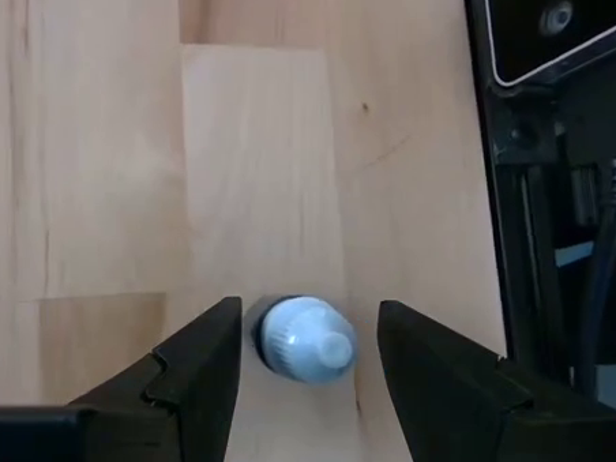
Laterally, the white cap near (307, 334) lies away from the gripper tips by 0.003 m to the left.
